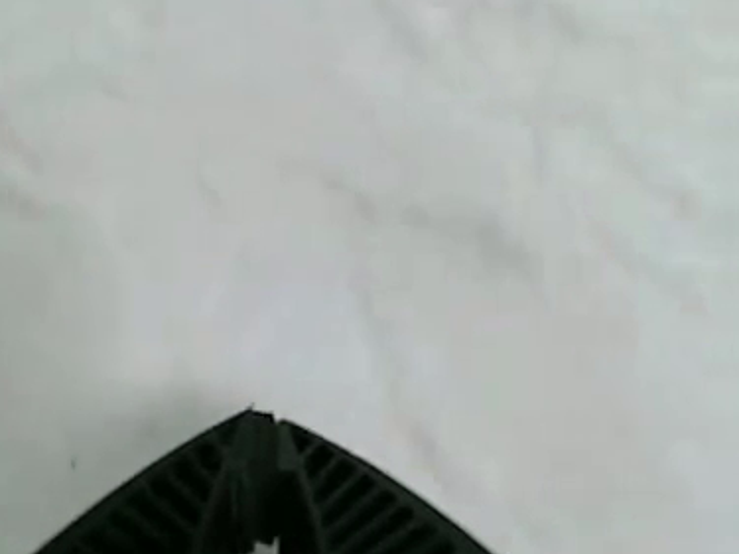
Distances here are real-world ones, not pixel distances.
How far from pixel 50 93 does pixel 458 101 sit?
0.07 metres

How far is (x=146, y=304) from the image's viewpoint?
14.7 cm

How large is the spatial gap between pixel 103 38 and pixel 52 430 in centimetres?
6.8

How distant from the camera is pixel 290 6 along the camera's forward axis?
14.7 cm

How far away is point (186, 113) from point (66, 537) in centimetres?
7.6

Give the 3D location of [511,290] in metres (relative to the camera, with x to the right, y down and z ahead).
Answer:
(0.021, 0.002, 0.135)

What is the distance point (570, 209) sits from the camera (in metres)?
0.13

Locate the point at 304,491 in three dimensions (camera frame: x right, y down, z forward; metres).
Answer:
(-0.008, 0.027, 0.110)

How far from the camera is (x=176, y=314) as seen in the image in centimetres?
14.5

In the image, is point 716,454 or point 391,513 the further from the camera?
point 716,454

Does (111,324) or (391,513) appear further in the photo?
(111,324)

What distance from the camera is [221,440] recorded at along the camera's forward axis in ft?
0.40

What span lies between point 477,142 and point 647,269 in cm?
3.1

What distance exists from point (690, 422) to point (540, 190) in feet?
0.13

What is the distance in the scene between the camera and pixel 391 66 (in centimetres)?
14.2

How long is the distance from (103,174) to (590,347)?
0.09m

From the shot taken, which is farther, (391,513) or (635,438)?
(635,438)

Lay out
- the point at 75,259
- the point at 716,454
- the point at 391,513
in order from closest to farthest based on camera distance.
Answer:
the point at 391,513 < the point at 716,454 < the point at 75,259

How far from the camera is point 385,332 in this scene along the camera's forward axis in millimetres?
138

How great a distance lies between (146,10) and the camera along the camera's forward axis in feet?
0.50

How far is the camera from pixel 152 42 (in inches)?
5.98

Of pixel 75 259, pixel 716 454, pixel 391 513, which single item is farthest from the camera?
pixel 75 259

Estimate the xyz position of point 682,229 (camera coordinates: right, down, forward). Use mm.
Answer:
(45, -7, 131)
